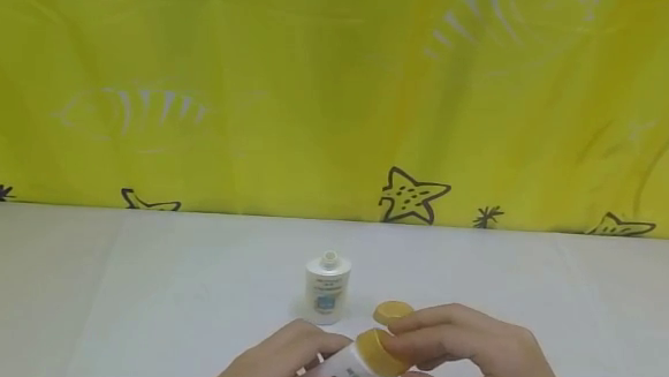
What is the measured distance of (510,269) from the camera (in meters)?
0.650

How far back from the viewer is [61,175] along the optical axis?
0.636m

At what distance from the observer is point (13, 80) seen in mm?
520

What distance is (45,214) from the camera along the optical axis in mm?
642

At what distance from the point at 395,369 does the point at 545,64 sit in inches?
13.02

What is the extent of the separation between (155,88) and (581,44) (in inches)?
15.90

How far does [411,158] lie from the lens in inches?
24.13

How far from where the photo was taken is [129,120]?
553 mm

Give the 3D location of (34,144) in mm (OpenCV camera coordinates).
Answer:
(-328, -53, 591)

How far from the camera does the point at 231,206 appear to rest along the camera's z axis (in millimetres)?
676

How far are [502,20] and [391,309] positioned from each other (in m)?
0.330

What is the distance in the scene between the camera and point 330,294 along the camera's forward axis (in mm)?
530

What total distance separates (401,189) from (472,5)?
0.261 metres

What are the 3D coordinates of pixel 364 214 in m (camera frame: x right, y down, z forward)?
(0.038, 0.036, 0.678)

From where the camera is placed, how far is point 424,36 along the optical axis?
47.9 centimetres

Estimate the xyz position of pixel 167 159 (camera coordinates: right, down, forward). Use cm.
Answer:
(-18.9, -3.7, 61.3)

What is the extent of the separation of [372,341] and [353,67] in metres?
0.272

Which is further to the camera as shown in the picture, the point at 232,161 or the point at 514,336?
the point at 232,161

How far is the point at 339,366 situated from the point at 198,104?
315 mm
